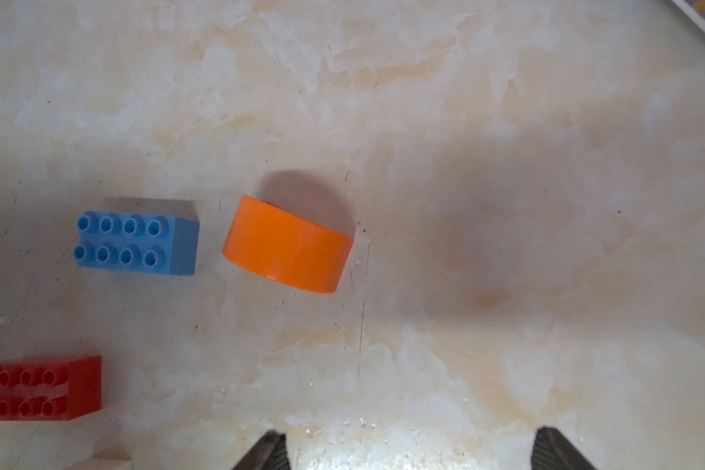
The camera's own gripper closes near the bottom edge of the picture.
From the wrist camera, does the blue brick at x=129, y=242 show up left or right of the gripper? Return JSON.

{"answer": "left"}

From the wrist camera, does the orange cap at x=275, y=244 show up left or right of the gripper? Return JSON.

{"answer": "left"}

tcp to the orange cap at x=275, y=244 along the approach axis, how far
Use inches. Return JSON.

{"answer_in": 3.9}

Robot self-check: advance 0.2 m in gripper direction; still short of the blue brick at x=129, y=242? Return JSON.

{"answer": false}

